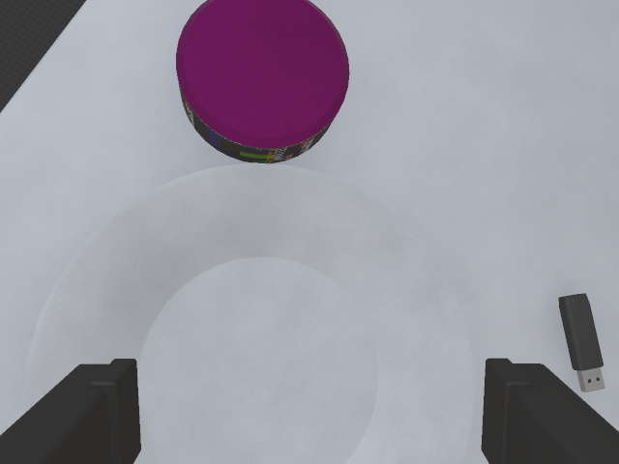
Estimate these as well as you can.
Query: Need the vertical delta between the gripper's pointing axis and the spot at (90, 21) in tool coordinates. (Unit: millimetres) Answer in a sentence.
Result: Offset is 134 millimeters up.
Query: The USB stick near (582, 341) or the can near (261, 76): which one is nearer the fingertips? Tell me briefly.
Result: The nearer one: the can.
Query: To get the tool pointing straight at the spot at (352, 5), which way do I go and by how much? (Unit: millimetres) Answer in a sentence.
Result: That's 24 millimeters right and 151 millimeters up.
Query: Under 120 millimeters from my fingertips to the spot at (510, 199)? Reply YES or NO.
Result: NO.
